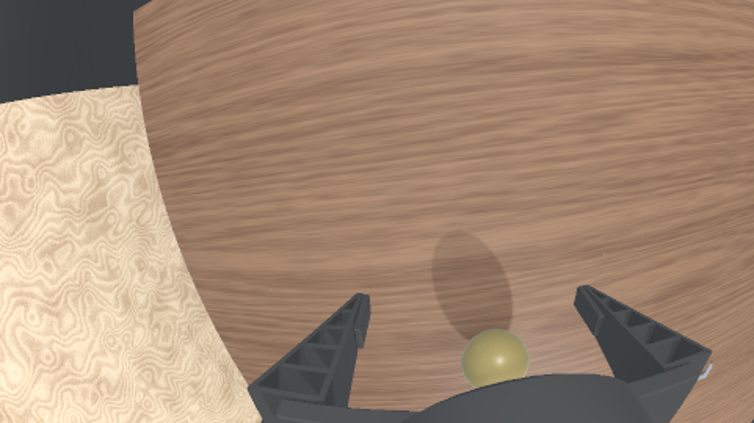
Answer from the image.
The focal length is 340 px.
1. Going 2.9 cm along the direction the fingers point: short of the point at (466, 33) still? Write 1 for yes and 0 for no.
1
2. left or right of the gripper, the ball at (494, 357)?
right
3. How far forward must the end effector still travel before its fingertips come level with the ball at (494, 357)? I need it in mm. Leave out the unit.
35
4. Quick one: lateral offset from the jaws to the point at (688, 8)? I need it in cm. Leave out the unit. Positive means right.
+14.4
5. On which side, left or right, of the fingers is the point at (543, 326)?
right
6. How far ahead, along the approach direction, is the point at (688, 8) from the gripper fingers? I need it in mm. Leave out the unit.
62
